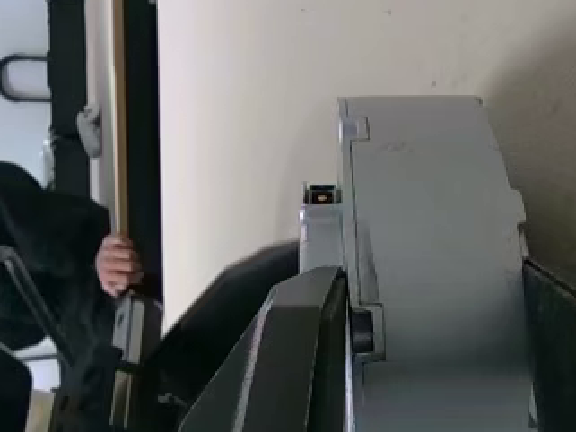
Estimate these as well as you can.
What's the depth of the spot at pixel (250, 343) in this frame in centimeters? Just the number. 7.9
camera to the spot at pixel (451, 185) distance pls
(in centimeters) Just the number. 9.9
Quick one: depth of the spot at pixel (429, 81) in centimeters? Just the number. 16.8
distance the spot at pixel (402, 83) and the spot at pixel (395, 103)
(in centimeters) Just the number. 7.0
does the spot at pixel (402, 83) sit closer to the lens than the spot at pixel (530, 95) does No.
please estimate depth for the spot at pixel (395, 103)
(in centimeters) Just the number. 11.3
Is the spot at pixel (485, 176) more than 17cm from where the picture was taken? No.
